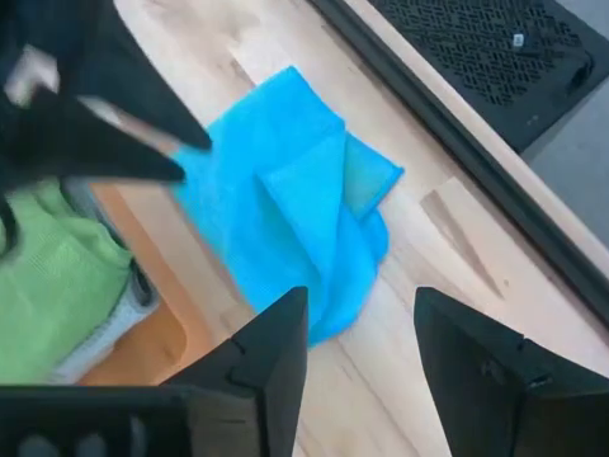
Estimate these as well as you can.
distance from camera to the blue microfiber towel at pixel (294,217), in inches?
approx. 14 inches
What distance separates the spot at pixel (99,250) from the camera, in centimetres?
approx. 30 centimetres
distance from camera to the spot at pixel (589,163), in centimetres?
approx. 114 centimetres
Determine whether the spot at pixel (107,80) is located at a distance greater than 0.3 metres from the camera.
nope
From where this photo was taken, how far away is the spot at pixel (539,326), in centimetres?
approx. 31 centimetres
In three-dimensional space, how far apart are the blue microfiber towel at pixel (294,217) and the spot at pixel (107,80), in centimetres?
approx. 21 centimetres
